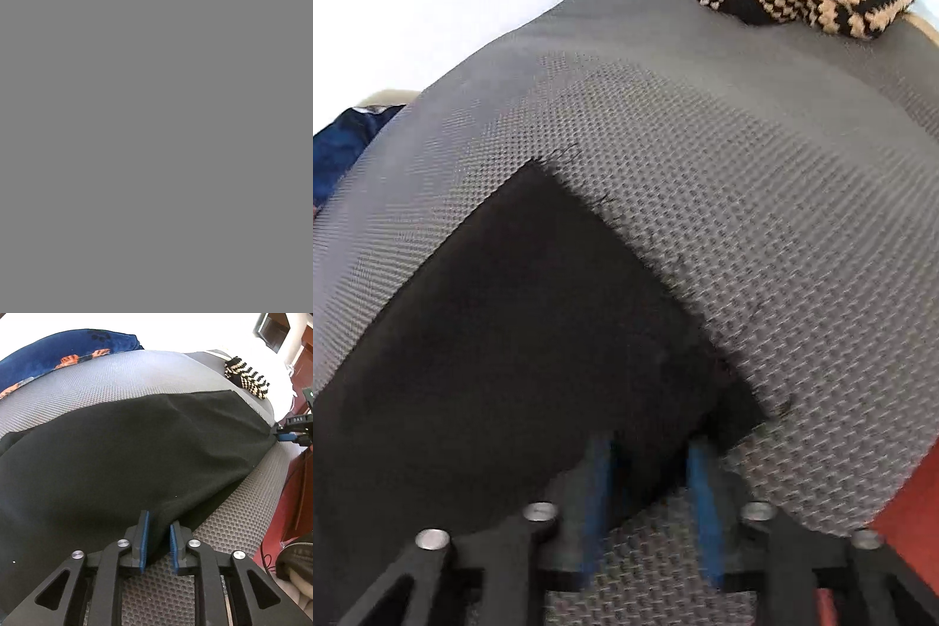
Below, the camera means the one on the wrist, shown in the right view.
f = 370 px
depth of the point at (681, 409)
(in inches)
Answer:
5.1in
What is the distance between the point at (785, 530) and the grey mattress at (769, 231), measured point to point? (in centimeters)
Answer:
12.6cm
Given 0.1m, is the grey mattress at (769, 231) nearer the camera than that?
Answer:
no
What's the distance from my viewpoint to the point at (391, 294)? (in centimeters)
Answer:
22.2cm
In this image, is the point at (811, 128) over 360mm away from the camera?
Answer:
no
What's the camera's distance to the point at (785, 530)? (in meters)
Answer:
0.063m
